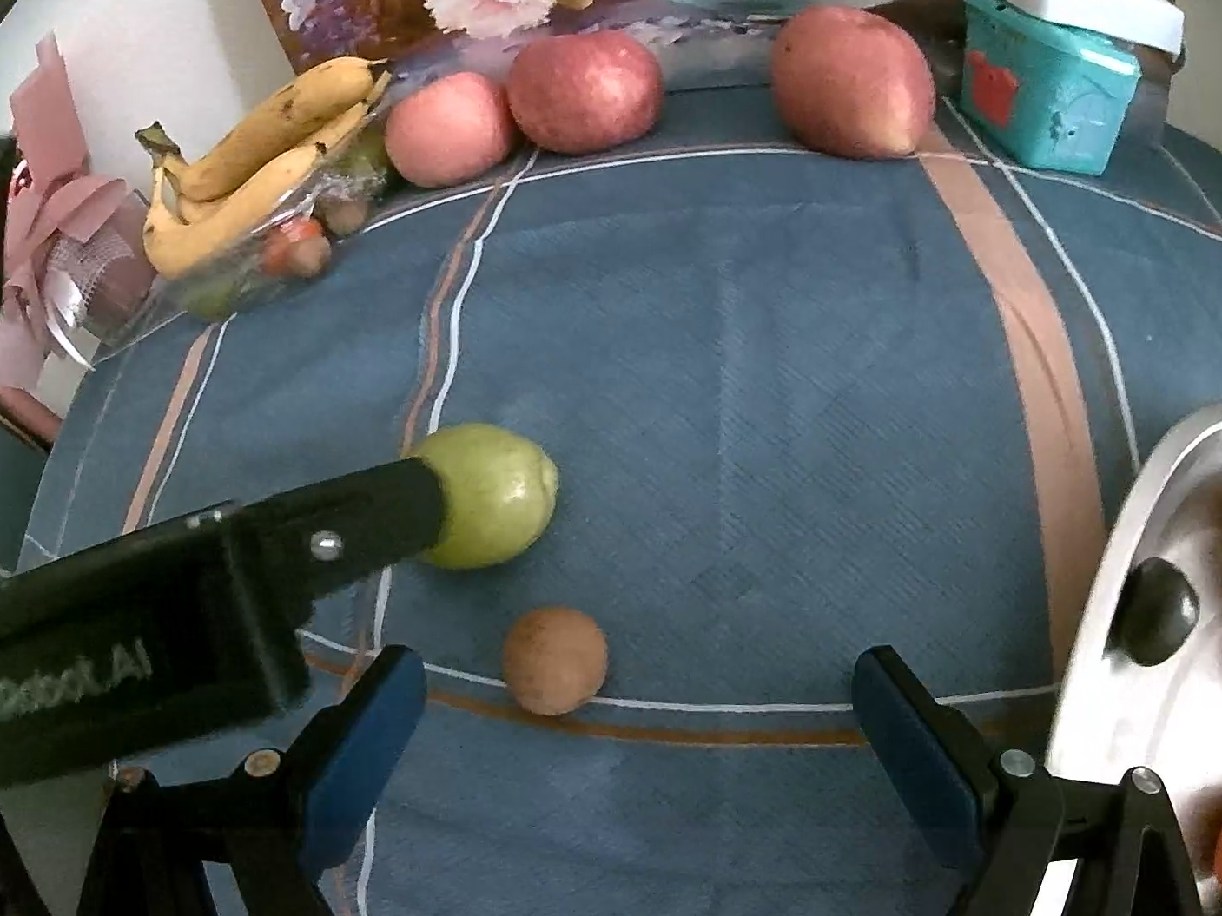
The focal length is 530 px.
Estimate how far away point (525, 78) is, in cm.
19.0
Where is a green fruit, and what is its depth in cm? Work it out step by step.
Location: (499, 478)
Edges: (483, 423), (492, 565)
Size in the image = √((492 - 483)² + (565 - 423)²) = 142 px
Physical size ≈ 3.5 cm
Distance from the camera = focal length × physical size / size in the image = 530 × 3.5 / 142 = 13.1 cm
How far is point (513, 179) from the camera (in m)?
0.222
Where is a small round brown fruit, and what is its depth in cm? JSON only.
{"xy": [552, 650], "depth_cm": 11.5}
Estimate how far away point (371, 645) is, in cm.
14.3
